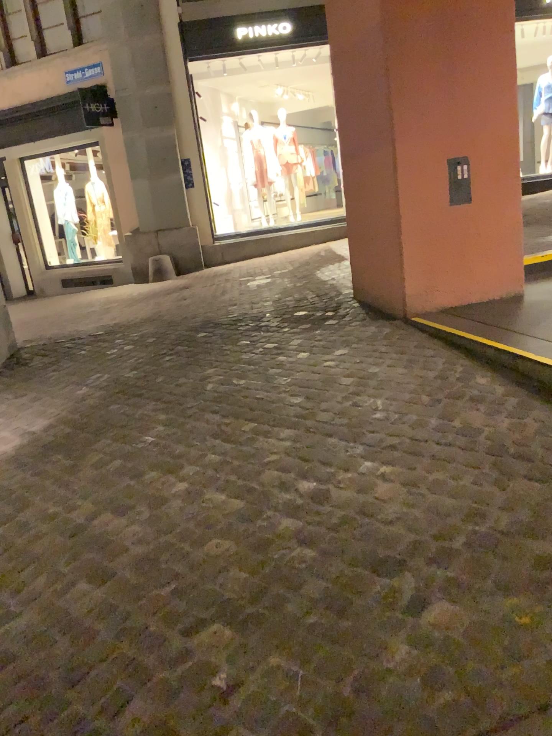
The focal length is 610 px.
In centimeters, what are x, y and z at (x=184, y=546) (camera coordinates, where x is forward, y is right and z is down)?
(225, -33, 69)

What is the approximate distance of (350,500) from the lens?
2303 millimetres

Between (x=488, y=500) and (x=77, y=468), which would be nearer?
(x=488, y=500)

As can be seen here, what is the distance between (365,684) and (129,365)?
130 inches

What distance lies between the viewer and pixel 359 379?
11.1 ft

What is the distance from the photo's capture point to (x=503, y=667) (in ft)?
4.91

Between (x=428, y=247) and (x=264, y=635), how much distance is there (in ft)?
10.1

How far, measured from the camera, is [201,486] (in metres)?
2.64

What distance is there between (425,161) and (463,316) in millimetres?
1057

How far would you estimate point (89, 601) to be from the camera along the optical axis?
2.06 m

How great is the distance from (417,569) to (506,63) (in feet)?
11.5

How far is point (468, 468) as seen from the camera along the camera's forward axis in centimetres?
232

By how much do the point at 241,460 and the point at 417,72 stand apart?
278 centimetres

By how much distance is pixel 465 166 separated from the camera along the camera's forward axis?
13.5 ft

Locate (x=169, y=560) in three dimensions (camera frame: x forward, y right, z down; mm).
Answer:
(2186, -376, 718)

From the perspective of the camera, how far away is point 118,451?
3.15 meters

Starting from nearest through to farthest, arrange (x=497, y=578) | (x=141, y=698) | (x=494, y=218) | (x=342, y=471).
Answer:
(x=141, y=698) < (x=497, y=578) < (x=342, y=471) < (x=494, y=218)

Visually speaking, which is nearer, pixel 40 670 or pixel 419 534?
pixel 40 670

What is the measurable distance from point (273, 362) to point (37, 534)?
1846mm

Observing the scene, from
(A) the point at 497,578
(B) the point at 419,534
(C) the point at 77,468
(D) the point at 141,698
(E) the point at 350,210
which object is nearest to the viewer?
(D) the point at 141,698

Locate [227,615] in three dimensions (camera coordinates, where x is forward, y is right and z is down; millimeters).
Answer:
(1864, -145, 779)

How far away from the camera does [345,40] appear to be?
3.93 metres

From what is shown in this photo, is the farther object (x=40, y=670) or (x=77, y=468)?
(x=77, y=468)
